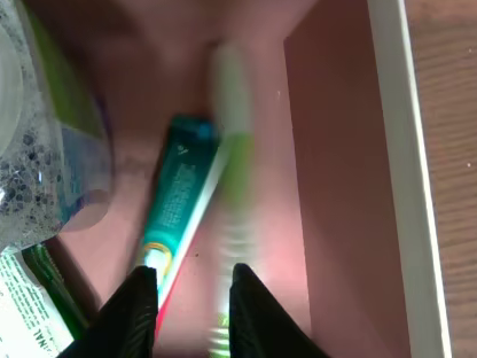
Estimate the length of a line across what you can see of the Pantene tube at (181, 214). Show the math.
Physical size ≈ 2.3 cm
Edge pixels: (151, 207), (199, 219)
Size in pixels = sqrt((199 - 151)^2 + (219 - 207)^2) = 49 px
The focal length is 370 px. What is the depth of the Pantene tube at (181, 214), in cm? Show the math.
Distance from the camera = focal length * physical size / size in pixels = 370 * 2.3 / 49 = 17.4 cm
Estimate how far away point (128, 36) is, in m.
0.19
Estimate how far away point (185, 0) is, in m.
0.19
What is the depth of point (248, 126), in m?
0.18
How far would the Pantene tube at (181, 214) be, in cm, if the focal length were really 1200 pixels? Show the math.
Distance from the camera = focal length * physical size / size in pixels = 1200 * 2.3 / 49 = 56.3 cm
